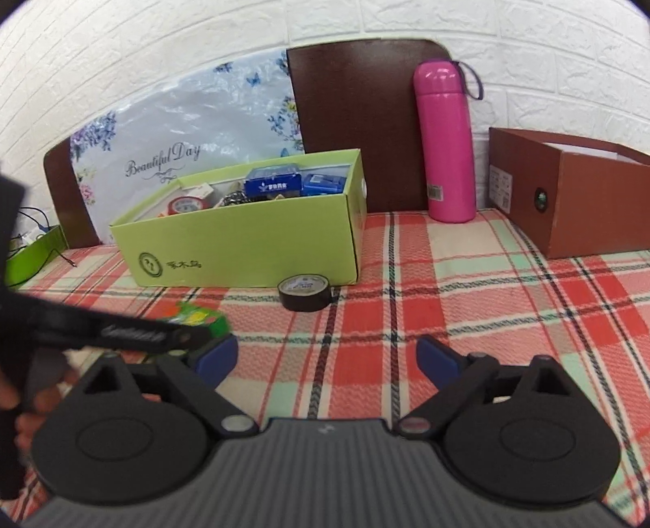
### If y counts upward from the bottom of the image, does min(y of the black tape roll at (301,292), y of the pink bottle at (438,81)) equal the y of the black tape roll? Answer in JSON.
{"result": "yes"}

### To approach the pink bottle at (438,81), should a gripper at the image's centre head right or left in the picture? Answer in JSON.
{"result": "right"}

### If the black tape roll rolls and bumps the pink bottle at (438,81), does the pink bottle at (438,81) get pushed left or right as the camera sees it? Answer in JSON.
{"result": "right"}

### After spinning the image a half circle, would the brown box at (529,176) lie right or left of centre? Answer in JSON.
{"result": "left"}

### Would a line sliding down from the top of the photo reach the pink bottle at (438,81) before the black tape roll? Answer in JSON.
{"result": "yes"}

